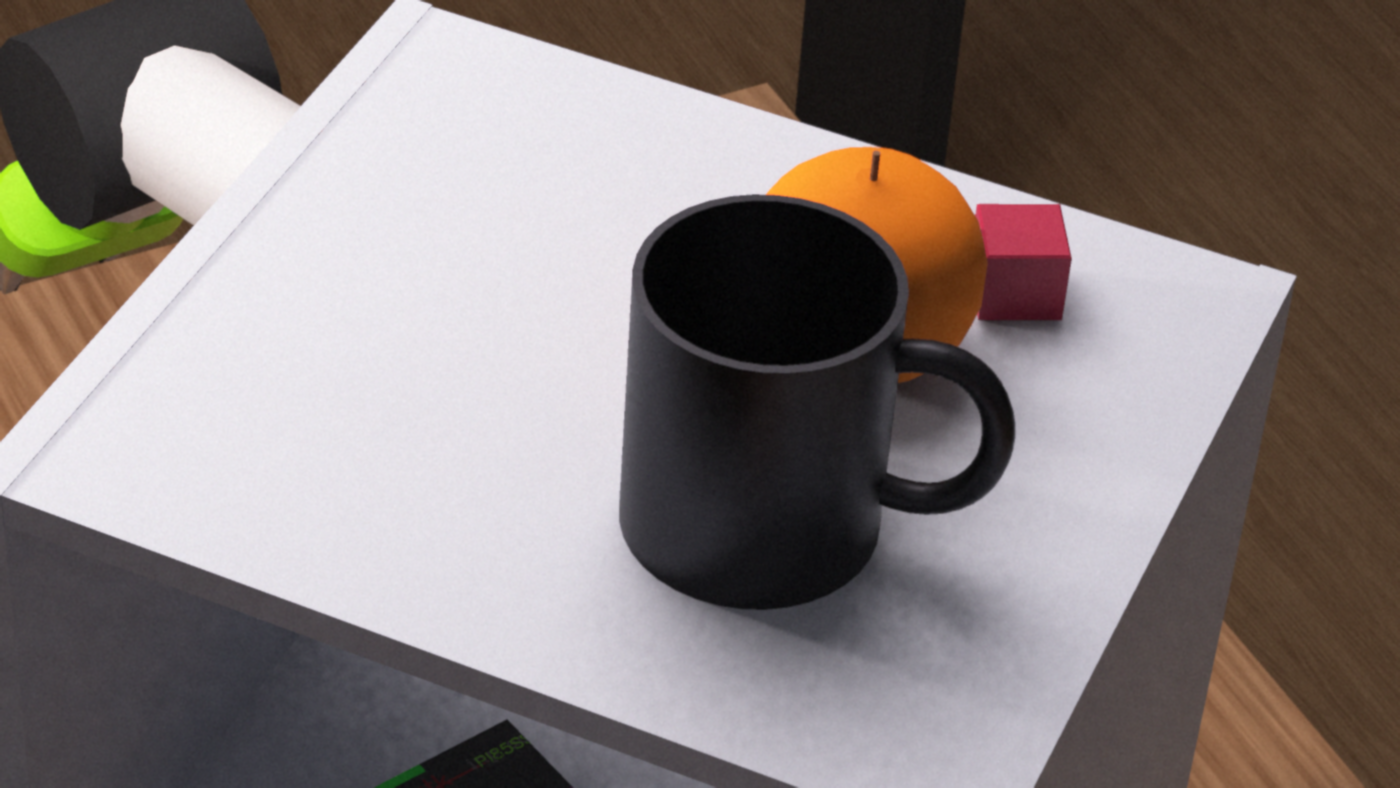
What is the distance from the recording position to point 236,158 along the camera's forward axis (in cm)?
163.1

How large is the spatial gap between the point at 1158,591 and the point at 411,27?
1.129ft

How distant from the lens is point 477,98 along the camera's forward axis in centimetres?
127.5

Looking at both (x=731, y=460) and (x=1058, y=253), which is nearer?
(x=731, y=460)

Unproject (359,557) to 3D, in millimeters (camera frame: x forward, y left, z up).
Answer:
(1103, 102, -49)

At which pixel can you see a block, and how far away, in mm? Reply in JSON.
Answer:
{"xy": [1024, 261], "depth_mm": 1184}

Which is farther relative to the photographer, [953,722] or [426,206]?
[426,206]

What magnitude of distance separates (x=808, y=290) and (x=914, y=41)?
225.0 cm

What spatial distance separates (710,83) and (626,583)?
2.755 metres

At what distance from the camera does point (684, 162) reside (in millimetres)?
1255

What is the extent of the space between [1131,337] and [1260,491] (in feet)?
7.365

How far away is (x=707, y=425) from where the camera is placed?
1.052m

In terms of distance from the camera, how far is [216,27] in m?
1.723

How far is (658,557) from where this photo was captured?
3.600 ft

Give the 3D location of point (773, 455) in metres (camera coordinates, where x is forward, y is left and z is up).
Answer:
(1.054, -0.021, -0.018)

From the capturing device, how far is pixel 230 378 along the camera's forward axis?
1160 mm

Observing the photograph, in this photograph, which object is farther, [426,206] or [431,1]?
[431,1]

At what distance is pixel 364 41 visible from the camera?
1295 millimetres
